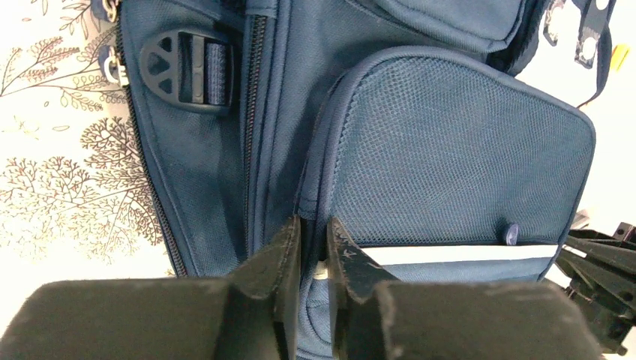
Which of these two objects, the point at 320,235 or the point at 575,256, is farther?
the point at 575,256

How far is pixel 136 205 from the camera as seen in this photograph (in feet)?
0.605

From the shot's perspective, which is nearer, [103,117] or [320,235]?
[320,235]

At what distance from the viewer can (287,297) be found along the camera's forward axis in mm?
78

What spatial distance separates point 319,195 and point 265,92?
45 millimetres

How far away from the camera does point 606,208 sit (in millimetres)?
701

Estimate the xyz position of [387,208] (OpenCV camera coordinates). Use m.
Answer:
(0.032, 0.012, 0.155)

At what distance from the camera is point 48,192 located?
0.159 meters

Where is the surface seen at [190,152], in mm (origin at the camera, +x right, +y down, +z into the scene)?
(-56, -13, 139)

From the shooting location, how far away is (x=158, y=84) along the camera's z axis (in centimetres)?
12.3

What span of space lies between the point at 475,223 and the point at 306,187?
0.121m

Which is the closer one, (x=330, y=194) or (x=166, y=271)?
(x=330, y=194)

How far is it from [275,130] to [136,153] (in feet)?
0.309

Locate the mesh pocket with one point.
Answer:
(450,149)

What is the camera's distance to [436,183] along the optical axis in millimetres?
167

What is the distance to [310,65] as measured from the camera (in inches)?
5.05

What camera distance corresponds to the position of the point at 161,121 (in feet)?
0.430

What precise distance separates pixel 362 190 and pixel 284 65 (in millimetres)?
62
